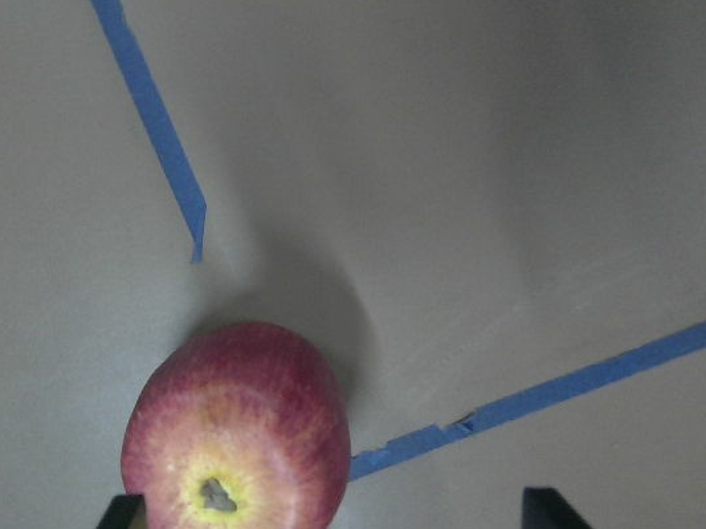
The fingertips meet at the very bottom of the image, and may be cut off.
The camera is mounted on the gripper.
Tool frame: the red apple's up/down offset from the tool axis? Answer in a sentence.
Nudge it 0.7 centimeters up.
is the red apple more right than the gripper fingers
no
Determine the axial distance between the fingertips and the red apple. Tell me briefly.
Something like 1.5 centimeters.
